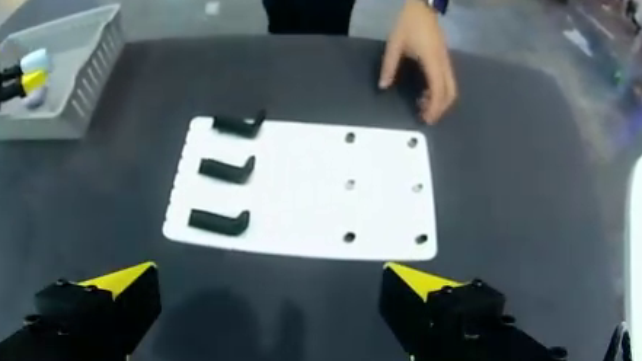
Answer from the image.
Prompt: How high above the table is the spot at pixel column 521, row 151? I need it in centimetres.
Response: 0.0 centimeters

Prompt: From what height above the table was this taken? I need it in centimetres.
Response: 31.4 centimeters

